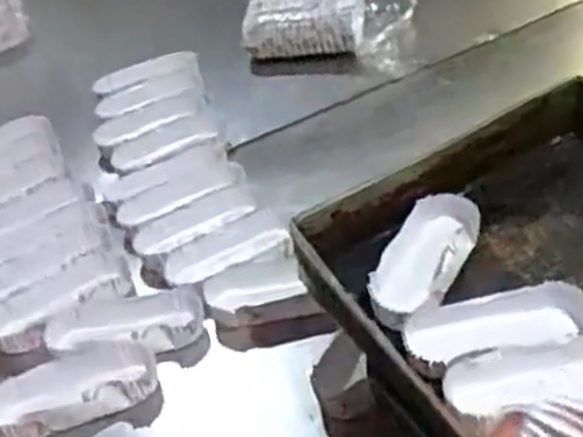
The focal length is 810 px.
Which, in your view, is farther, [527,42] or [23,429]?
[527,42]

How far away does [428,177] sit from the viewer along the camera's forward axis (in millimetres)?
716

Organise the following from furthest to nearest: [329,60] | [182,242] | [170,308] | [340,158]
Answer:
1. [329,60]
2. [340,158]
3. [182,242]
4. [170,308]

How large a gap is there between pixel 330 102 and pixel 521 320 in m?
0.589

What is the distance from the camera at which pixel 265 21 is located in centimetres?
118.4

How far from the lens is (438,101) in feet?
3.552

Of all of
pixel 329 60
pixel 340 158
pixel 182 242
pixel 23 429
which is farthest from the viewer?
pixel 329 60

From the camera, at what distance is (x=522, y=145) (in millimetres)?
765

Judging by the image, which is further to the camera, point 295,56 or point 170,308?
point 295,56

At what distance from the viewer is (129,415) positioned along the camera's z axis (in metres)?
0.708

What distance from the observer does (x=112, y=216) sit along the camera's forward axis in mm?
936

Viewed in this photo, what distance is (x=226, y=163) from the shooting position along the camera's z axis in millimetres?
958

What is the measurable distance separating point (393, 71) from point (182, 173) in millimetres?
364

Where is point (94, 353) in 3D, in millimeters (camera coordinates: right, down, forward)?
(-180, 124, 748)

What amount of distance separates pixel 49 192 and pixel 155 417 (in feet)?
1.280

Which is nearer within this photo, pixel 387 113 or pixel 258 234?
pixel 258 234

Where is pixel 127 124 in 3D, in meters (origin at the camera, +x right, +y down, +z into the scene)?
(-0.219, -0.126, 1.084)

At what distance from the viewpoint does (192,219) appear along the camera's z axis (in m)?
0.898

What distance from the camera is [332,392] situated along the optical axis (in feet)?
2.253

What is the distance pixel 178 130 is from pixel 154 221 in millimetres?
197

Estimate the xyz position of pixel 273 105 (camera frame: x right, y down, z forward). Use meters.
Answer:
(-0.025, -0.164, 1.167)

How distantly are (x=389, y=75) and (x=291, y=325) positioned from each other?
501 mm

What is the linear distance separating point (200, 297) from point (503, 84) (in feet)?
1.798
